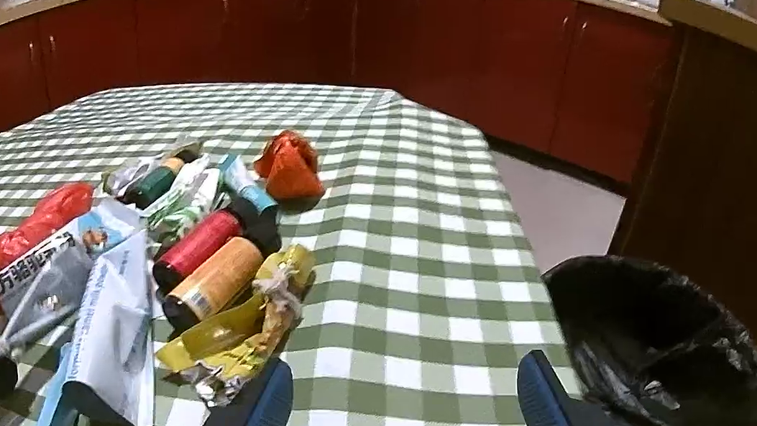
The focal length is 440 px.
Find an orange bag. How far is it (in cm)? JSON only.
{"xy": [287, 165], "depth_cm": 26.1}
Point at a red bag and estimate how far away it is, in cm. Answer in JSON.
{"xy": [64, 204], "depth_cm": 20.6}
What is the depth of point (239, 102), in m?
0.509
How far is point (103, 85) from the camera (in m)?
1.095
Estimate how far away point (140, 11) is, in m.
1.088
